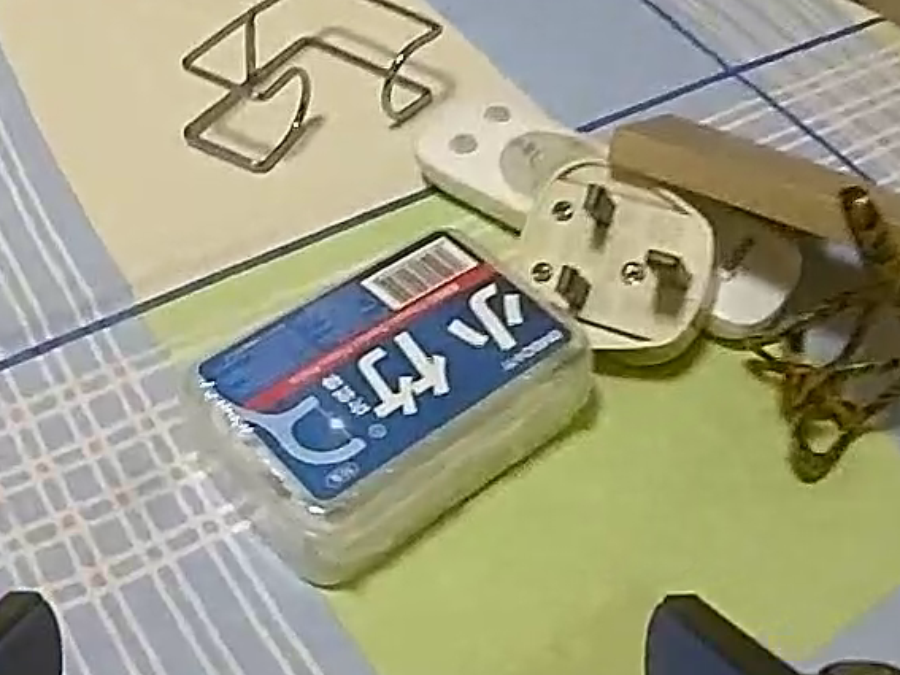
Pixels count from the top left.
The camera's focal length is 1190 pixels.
Prompt: If the left and right halves of the photo were swapped, would the plug end up in the right half?
Response: no

Prompt: If the arm must approach the blue pack from the side without crossing over the plug in the image, should it come from the left or right?
Response: left

